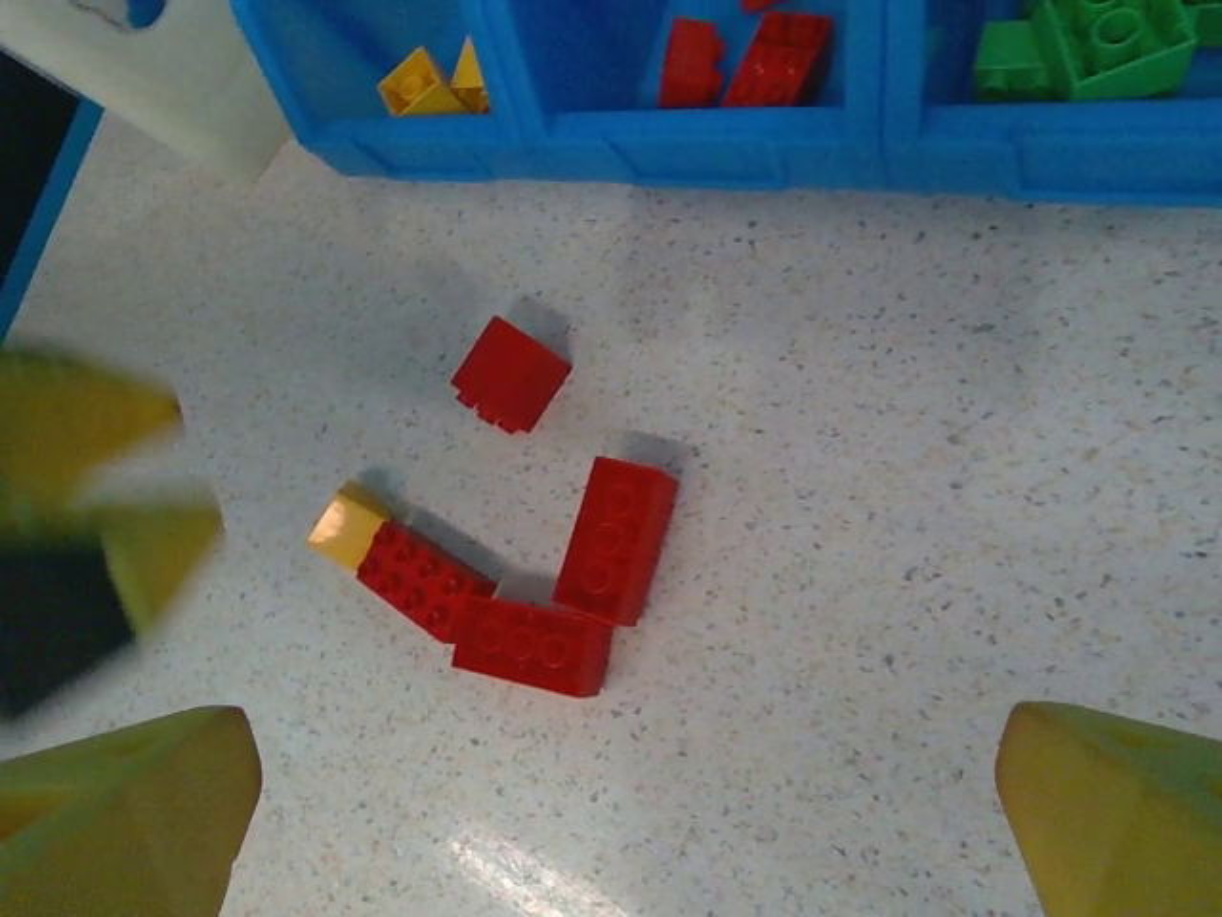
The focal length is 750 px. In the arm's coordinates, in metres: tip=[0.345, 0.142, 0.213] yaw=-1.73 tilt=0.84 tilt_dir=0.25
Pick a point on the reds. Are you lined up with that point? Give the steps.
Reds: pixel (533, 648)
Going straight down, the gripper lands at: (854, 707)
Gap right in the picture ≈ -0.122 m
Gap up in the picture ≈ 0.024 m
Picture right, in the arm's axes = (cos(yaw), sin(yaw)) = (cos(-1.73), sin(-1.73)) = (-0.159, -0.987)
Picture up, in the arm's axes = (-sin(yaw), cos(yaw)) = (0.987, -0.159)
Move = gap right × picture right + gap up × picture up = -0.122 × (-0.159, -0.987) + 0.024 × (0.987, -0.159) = (0.043, 0.117) m
Target = tip + move = (0.345, 0.142) + (0.043, 0.117) = (0.388, 0.259) m
Distance to move = √(0.043² + 0.117²) = 0.125 m
Lined up (within 0.02 m)? 0.125 ≥ 0.02, so no
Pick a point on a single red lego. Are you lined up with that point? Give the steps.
Single red lego: pixel (512, 373)
Going straight down, the gripper lands at: (854, 707)
Gap right in the picture ≈ -0.127 m
Gap up in the picture ≈ 0.142 m
Picture right, in the arm's axes = (cos(yaw), sin(yaw)) = (cos(-1.73), sin(-1.73)) = (-0.159, -0.987)
Picture up, in the arm's axes = (-sin(yaw), cos(yaw)) = (0.987, -0.159)
Move = gap right × picture right + gap up × picture up = -0.127 × (-0.159, -0.987) + 0.142 × (0.987, -0.159) = (0.160, 0.103) m
Target = tip + move = (0.345, 0.142) + (0.160, 0.103) = (0.505, 0.245) m
Distance to move = √(0.160² + 0.103²) = 0.190 m
Lined up (within 0.02 m)? 0.190 ≥ 0.02, so no
